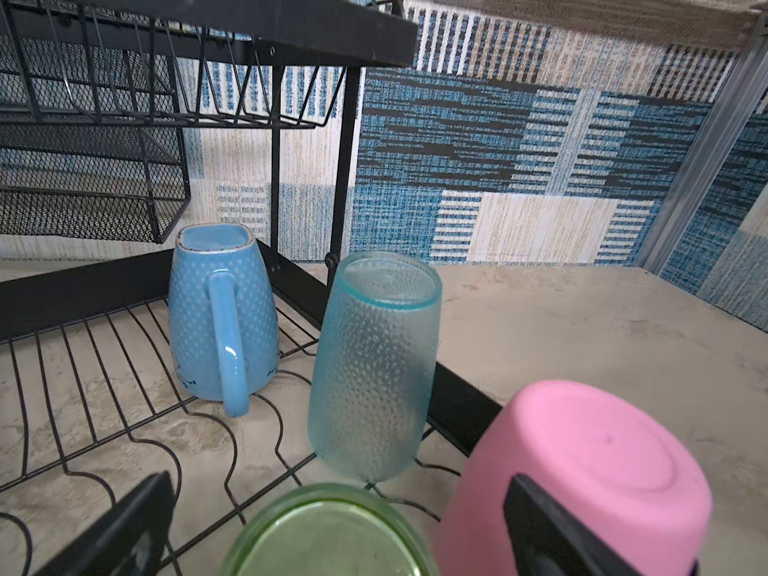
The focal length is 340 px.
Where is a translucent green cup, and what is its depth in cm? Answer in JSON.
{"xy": [332, 552], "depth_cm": 9.6}
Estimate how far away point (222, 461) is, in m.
0.221
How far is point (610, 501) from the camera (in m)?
0.102
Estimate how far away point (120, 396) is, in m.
0.256
